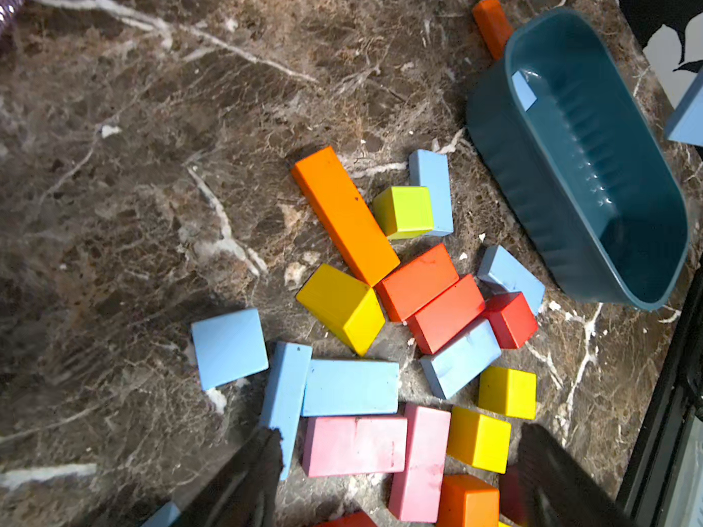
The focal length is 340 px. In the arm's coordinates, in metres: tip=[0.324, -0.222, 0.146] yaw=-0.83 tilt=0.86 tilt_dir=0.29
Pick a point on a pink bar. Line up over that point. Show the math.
Pink bar: pixel (415, 492)
Spot straight below the gripper: (306, 396)
Error right in the image ≈ 0.070 m
Error up in the image ≈ -0.055 m
Image right, in the arm's axes = (cos(yaw), sin(yaw)) = (cos(-0.83), sin(-0.83)) = (0.675, -0.738)
Image up, in the arm's axes = (-sin(yaw), cos(yaw)) = (0.738, 0.675)
Move = error right * image right + error up * image up = 0.070 * (0.675, -0.738) + (-0.055) * (0.738, 0.675) = (0.007, -0.089) m
Target = tip + move = (0.324, -0.222) + (0.007, -0.089) = (0.331, -0.311) m
Length of the move = sqrt(0.007^2 + (-0.089)^2) = 0.089 m
Already lined up (within 0.02 m)? 0.089 >= 0.02, so no
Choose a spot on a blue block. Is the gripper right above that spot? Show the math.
Blue block: pixel (228, 340)
Spot straight below the gripper: (306, 396)
Error right in the image ≈ -0.042 m
Error up in the image ≈ 0.028 m
Image right, in the arm's axes = (cos(yaw), sin(yaw)) = (cos(-0.83), sin(-0.83)) = (0.675, -0.738)
Image up, in the arm's axes = (-sin(yaw), cos(yaw)) = (0.738, 0.675)
Move = error right * image right + error up * image up = -0.042 * (0.675, -0.738) + 0.028 * (0.738, 0.675) = (-0.008, 0.050) m
Target = tip + move = (0.324, -0.222) + (-0.008, 0.050) = (0.316, -0.172) m
Length of the move = sqrt((-0.008)^2 + 0.050^2) = 0.051 m
Lined up (within 0.02 m)? 0.051 >= 0.02, so no
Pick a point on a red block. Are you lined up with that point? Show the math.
Red block: pixel (456, 308)
Spot straight below the gripper: (306, 396)
Error right in the image ≈ 0.105 m
Error up in the image ≈ 0.051 m
Image right, in the arm's axes = (cos(yaw), sin(yaw)) = (cos(-0.83), sin(-0.83)) = (0.675, -0.738)
Image up, in the arm's axes = (-sin(yaw), cos(yaw)) = (0.738, 0.675)
Move = error right * image right + error up * image up = 0.105 * (0.675, -0.738) + 0.051 * (0.738, 0.675) = (0.109, -0.043) m
Target = tip + move = (0.324, -0.222) + (0.109, -0.043) = (0.433, -0.265) m
Length of the move = sqrt(0.109^2 + (-0.043)^2) = 0.117 m
Lined up (within 0.02 m)? 0.117 >= 0.02, so no
